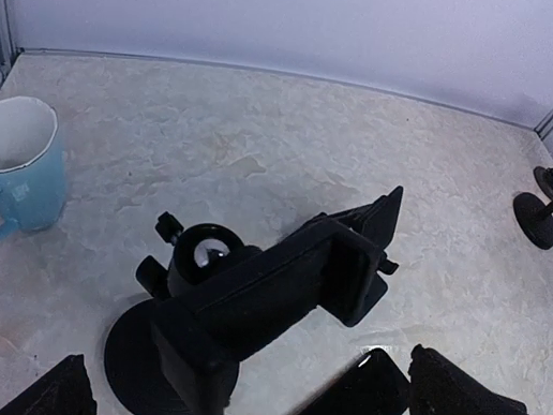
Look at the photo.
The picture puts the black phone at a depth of 0.29 m.
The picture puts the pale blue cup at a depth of 0.29 m.
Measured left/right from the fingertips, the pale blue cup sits 0.21 m left.
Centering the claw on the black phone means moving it 0.10 m right and 0.22 m down.
